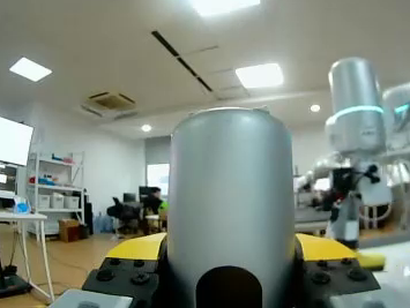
### Is it point (x=68, y=55) or point (x=144, y=17) that's closer to the camera?
Point (x=144, y=17).

### Estimate the camera's range to point (x=311, y=122). In m, please.
4.74 meters.

### Which is closer to where the photo was taken from, point (x=90, y=141) or point (x=379, y=129)?
Point (x=379, y=129).

### Of point (x=210, y=22) and point (x=51, y=127), which has the smaller depth?
Point (x=210, y=22).

### dist point (x=144, y=17) to point (x=68, y=55), in m?
1.32 meters.

### Any idea how far point (x=379, y=129) is from point (x=90, y=141), in m?
5.53 meters.

